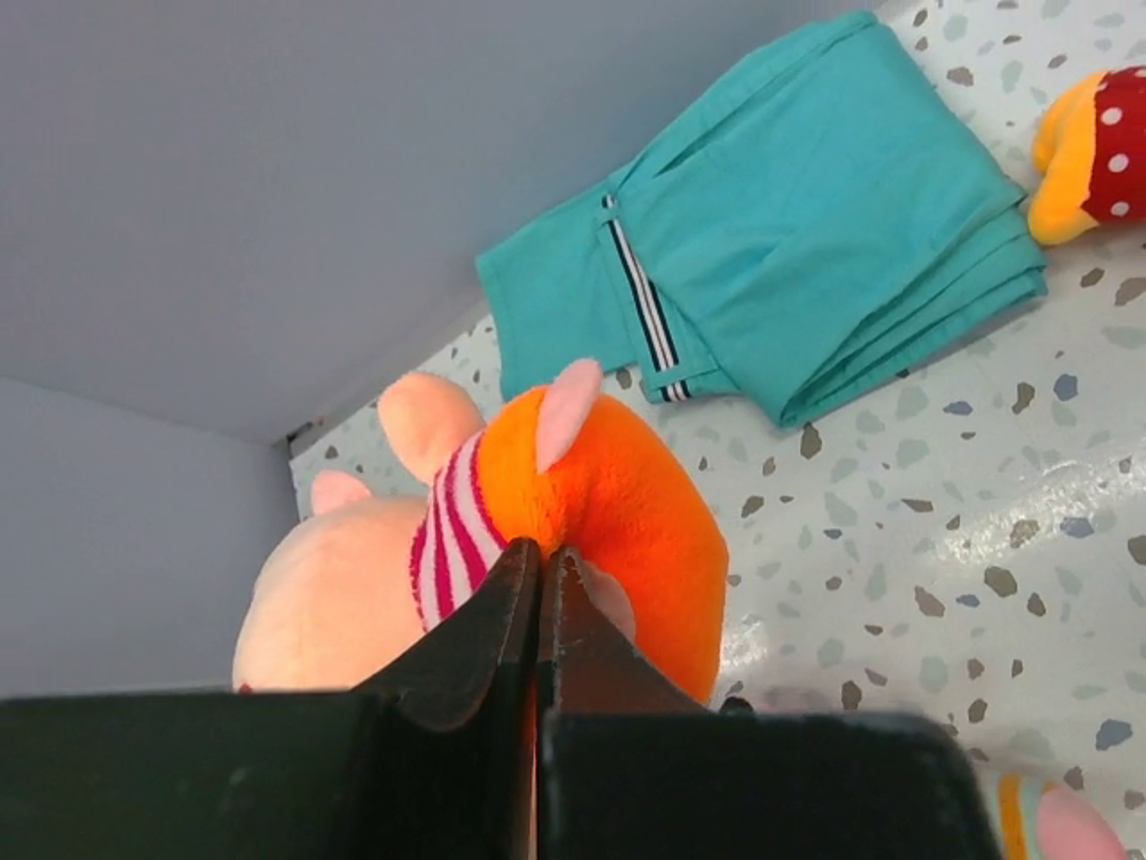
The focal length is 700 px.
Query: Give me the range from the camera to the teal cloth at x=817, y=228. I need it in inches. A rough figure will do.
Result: Around 18 inches
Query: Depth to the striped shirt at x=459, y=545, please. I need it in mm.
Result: Around 161 millimeters
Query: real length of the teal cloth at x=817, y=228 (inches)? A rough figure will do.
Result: Around 15 inches
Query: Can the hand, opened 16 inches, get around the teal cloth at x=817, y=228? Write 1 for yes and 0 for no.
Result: 1
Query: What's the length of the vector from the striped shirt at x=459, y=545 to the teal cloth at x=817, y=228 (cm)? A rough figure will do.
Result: Around 37 centimeters
